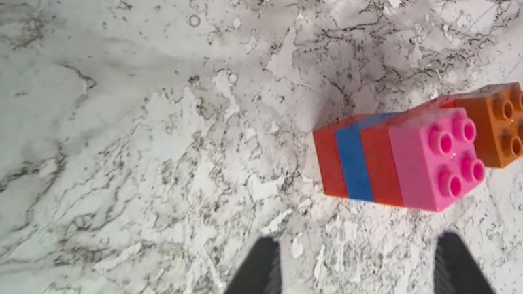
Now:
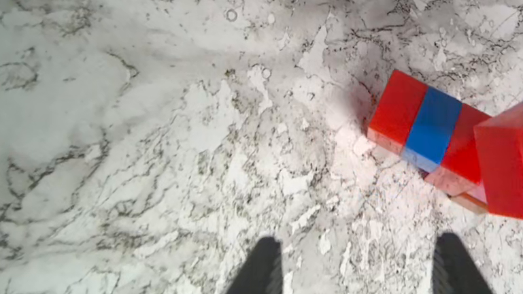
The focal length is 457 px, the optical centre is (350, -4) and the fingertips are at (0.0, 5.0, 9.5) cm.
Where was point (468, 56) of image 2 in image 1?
[445, 52]
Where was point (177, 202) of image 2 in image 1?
[139, 213]
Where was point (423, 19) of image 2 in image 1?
[397, 16]
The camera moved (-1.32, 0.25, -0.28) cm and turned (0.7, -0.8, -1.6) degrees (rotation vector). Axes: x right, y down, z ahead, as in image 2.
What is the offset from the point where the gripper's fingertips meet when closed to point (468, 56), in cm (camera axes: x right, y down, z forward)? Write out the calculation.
Match in image 1: (445, 52)
Lens distortion: small
With the camera's turn undone = (445, 52) rotated by (-0.7, 0.8, 1.6) degrees = (450, 61)
Disparity in x = 450 - 468 = -18 px
Pixels from centre = 450 - 350 = 100 px
Depth = (focal length * move right - pixels from centre * move ahead) / disparity = (457 * (-1.32) - 100 * (-0.28)) / (-18) = (-603.24 - (-28)) / (-18) = -575.24 / (-18) = 32.0 cm
Right of the camera ≈ 8.2 cm
Down from the camera ≈ 4.0 cm
From the fingertips = (right, down, depth) - fingertips = (8.2, 4.0, 32.0) - (0.0, 5.0, 9.5) = (8.2, -1.0, 22.5) cm
If I closed now, would that point be between the fingertips? no
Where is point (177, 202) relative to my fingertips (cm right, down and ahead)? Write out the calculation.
Match in image 1: (139, 213)
Lens distortion: small
With the camera's turn undone = (139, 213) rotated by (-0.7, 0.8, 1.6) degrees = (139, 213)
Disparity in x = 139 - 177 = -38 px
Pixels from centre = 139 - 350 = -211 px
Depth = (focal length * move right - pixels from centre * move ahead) / disparity = (457 * (-1.32) - (-211) * (-0.28)) / (-38) = (-603.24 - 59.08) / (-38) = -662.32 / (-38) = 17.4 cm
Right of the camera ≈ -6.6 cm
Down from the camera ≈ 7.4 cm
From the fingertips = (right, down, depth) - fingertips = (-6.6, 7.4, 17.4) - (0.0, 5.0, 9.5) = (-6.6, 2.4, 7.9) cm
If I closed now, would that point be between the fingertips? no
